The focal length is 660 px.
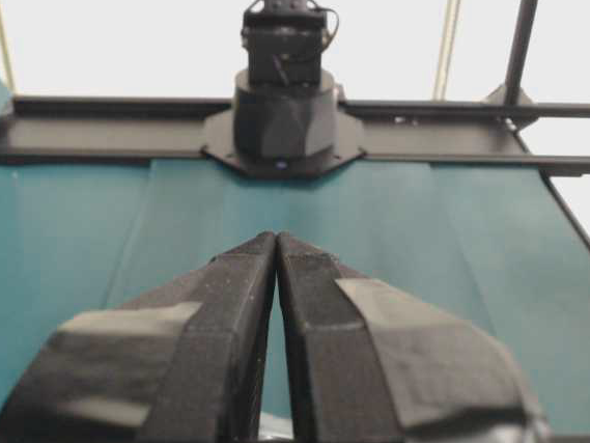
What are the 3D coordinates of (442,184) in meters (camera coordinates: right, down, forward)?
(0.157, -0.040, 0.703)

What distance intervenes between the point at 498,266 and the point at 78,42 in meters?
0.766

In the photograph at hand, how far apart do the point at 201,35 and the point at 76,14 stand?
7.68 inches

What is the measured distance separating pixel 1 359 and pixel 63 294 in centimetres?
7.7

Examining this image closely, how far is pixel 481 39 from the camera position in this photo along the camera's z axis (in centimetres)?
103.7

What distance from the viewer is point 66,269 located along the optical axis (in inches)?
22.05

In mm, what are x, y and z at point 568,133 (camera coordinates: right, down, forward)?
(345, -111, 830)

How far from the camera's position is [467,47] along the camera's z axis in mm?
1042

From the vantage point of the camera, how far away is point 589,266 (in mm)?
576

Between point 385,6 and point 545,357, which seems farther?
point 385,6

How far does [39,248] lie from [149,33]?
1.772 feet

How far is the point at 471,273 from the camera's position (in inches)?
21.99

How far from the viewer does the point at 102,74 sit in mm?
1067

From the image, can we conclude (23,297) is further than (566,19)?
No

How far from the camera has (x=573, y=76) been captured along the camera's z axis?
101.4 cm

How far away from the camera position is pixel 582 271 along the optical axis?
56.9 centimetres

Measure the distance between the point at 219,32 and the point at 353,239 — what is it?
0.546m

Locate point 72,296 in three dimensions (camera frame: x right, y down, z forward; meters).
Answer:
(-0.180, 0.060, 0.532)

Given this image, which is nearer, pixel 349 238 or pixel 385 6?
pixel 349 238

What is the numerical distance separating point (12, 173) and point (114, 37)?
398mm

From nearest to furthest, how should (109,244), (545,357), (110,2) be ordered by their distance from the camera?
(545,357) → (109,244) → (110,2)

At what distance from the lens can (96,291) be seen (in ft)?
1.766

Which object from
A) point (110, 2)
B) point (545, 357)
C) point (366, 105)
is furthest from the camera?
point (110, 2)
